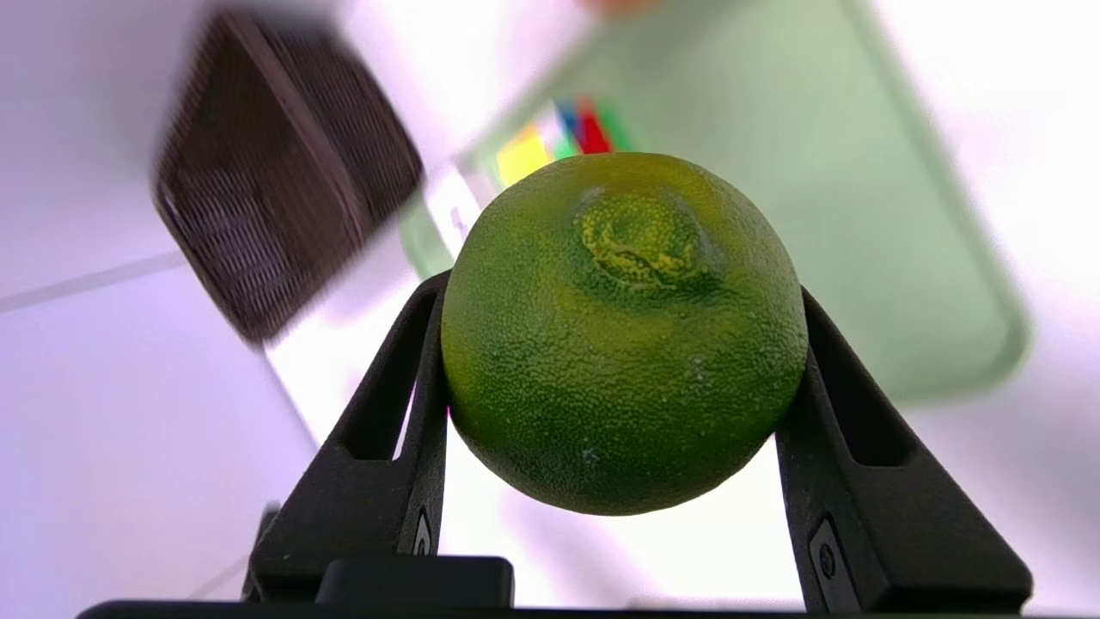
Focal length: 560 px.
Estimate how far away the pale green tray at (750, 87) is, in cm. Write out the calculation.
Real size ≈ 24.7 cm
Opposite edges: (592, 44), (1000, 269)
Size in pixels = √((1000 − 592)² + (269 − 44)²) = 466 px
Depth = focal length × real size / size in pixels = 560 × 24.7 / 466 = 29.7 cm
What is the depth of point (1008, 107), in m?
0.238
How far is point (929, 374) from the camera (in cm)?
29.3
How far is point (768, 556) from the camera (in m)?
0.402
